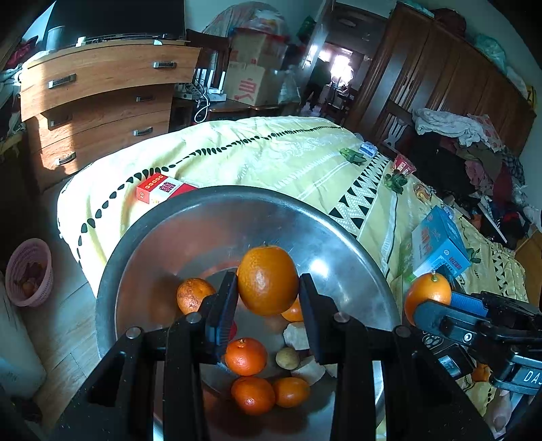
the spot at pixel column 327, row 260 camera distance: 0.263 m
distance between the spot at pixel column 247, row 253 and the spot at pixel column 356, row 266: 0.180 m
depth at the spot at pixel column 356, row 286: 0.239 m
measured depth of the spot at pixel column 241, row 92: 1.345 m
